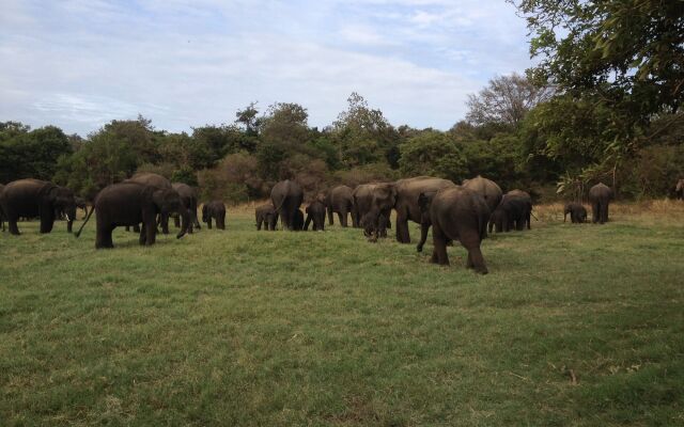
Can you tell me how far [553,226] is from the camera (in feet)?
82.5

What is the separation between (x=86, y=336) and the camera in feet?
23.8

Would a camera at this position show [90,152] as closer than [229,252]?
No

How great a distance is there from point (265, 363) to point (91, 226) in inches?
742

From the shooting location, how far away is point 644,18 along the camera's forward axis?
554cm

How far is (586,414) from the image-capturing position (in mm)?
5082

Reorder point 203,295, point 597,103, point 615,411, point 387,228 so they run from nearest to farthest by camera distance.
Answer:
point 615,411 < point 597,103 < point 203,295 < point 387,228

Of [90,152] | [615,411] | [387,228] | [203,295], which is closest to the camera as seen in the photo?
[615,411]

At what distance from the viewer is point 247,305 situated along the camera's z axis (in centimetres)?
885

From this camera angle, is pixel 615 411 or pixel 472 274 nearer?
pixel 615 411

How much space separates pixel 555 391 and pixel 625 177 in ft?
110

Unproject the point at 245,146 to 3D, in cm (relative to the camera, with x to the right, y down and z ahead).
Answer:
(-895, -618, 5294)

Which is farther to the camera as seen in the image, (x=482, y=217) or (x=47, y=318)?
(x=482, y=217)

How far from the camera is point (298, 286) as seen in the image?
10.6m

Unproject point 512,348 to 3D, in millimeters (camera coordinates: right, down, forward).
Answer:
(2029, 1609, 6809)

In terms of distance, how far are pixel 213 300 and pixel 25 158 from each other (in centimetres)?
4174

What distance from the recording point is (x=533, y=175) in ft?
141

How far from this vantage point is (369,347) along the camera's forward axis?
22.8 feet

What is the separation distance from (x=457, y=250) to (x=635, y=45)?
10.1 m

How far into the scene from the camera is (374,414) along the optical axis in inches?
207

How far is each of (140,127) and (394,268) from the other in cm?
4769

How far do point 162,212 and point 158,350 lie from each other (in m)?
9.29

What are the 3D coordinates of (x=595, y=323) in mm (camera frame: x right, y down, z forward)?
(3385, 1475, 7629)
